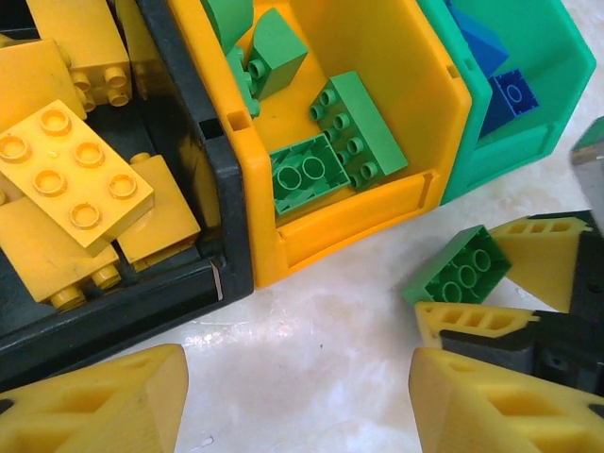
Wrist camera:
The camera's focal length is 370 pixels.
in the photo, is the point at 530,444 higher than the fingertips No.
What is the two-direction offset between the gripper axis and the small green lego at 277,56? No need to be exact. Left 1 centimeter, then up 7 centimeters.
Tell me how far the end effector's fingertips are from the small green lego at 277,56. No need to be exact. 17 centimeters.
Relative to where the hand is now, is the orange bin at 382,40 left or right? Right.
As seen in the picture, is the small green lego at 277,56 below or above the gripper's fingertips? In the picture, the small green lego at 277,56 is above the gripper's fingertips.
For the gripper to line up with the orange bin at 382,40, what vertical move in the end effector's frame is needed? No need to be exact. Up 8 centimeters.
